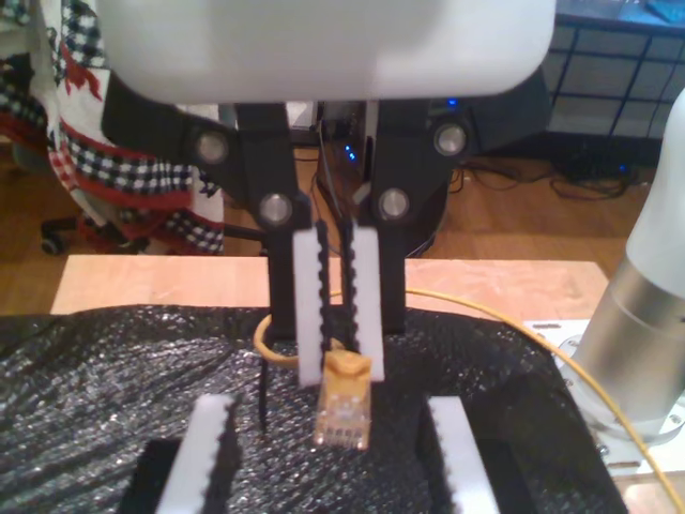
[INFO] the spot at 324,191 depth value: 82.6 inches
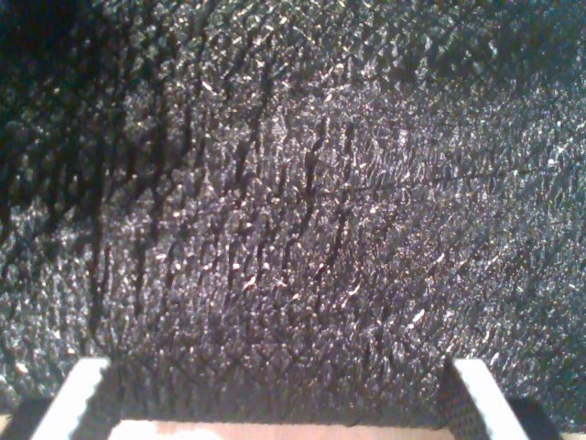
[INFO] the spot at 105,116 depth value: 9.7 inches
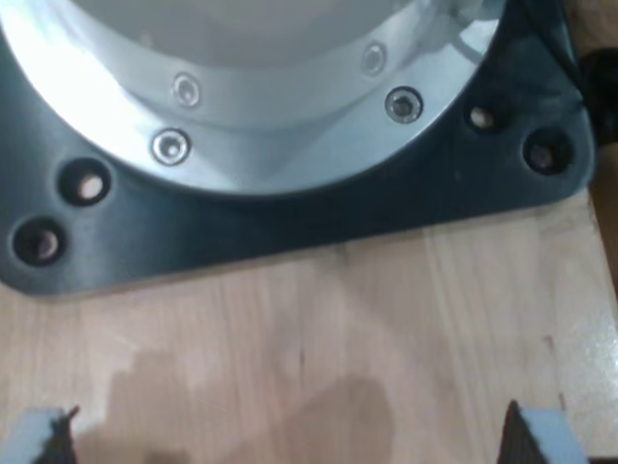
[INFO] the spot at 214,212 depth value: 6.5 inches
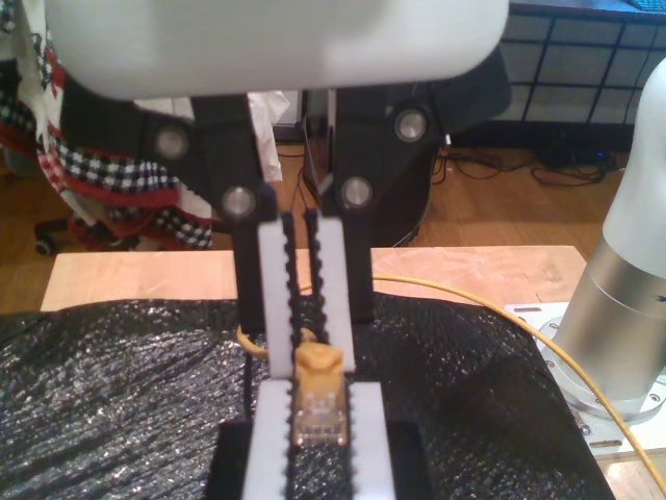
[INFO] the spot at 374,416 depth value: 4.7 inches
